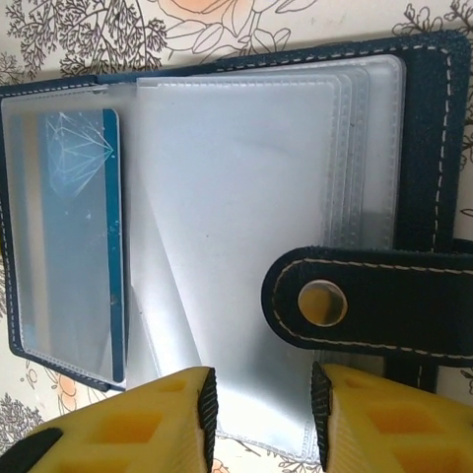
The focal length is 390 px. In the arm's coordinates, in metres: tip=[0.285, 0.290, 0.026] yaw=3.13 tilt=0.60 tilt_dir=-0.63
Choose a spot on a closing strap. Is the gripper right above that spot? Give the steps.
Closing strap: at (405, 301)
Spot straight below the gripper: (282, 367)
Offset right in the picture ≈ 0.033 m
Offset up in the picture ≈ 0.025 m
Picture right, in the arm's axes = (cos(yaw), sin(yaw)) = (cos(3.13), sin(3.13)) = (-1.000, 0.012)
Picture up, in the arm's axes = (-sin(yaw), cos(yaw)) = (-0.012, -1.000)
Move = offset right × picture right + offset up × picture up = 0.033 × (-1.000, 0.012) + 0.025 × (-0.012, -1.000) = (-0.033, -0.025) m
Goal = tip + move = (0.285, 0.290) + (-0.033, -0.025) = (0.252, 0.265) m
Distance to move = √((-0.033)² + (-0.025)²) = 0.041 m
Lined up (within 0.02 m)? 0.041 ≥ 0.02, so no
